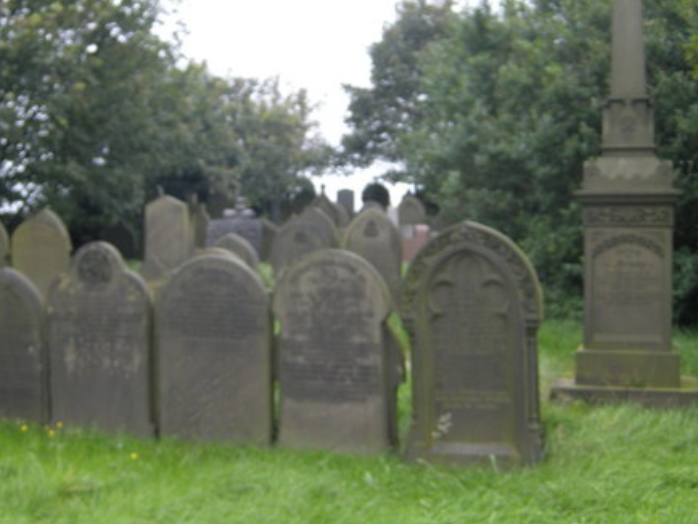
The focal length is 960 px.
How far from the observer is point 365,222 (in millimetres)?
14524

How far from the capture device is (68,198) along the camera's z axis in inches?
767

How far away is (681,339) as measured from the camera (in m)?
11.1

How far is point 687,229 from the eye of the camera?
1242 centimetres

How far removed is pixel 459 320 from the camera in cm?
635

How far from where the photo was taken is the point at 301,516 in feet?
17.4

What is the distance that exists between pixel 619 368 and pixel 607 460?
6.48 ft

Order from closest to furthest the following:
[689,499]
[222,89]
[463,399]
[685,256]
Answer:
[689,499], [463,399], [685,256], [222,89]

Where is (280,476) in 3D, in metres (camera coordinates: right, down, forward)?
(-0.42, 1.32, 5.92)

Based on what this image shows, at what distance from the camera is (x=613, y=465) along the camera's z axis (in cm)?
596

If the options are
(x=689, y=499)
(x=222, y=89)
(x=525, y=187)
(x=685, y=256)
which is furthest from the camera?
(x=222, y=89)

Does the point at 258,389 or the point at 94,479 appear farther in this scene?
the point at 258,389

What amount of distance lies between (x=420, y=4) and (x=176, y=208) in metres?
32.6

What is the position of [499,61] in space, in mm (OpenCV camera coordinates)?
(2602, -3475, 16823)

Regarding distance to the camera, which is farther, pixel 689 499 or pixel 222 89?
pixel 222 89

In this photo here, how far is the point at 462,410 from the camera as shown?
6389 mm

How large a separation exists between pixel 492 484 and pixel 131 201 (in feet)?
53.3

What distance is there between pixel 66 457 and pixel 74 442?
1.35 ft

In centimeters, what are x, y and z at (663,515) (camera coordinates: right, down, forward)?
(161, 130, 506)

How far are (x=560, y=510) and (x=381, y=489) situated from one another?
105 cm

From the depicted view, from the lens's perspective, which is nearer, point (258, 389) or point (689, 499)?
point (689, 499)

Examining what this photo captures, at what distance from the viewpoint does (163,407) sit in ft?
23.1

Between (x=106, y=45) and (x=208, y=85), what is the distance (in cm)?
1356
